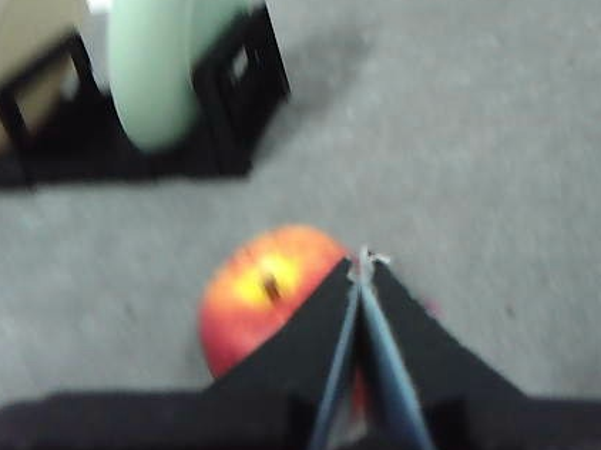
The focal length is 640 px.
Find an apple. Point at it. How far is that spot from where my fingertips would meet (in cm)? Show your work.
Where the fingertips would meet: pixel (366, 271), depth ~ 13.4 cm
Apple: pixel (272, 274), depth ~ 25.2 cm
Forward = object depth - fingertip depth = 25.2 - 13.4 = 11.8 cm
Right of the fingertips ~ -3.7 cm
Down from the fingertips ~ 2.4 cm
Total distance = sqrt(forward**2 + right**2 + down**2) = sqrt(11.8**2 + (-3.7)**2 + 2.4**2) = 12.6 cm
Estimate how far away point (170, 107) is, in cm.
39.2
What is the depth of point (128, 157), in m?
0.437
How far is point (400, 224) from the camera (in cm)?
35.9
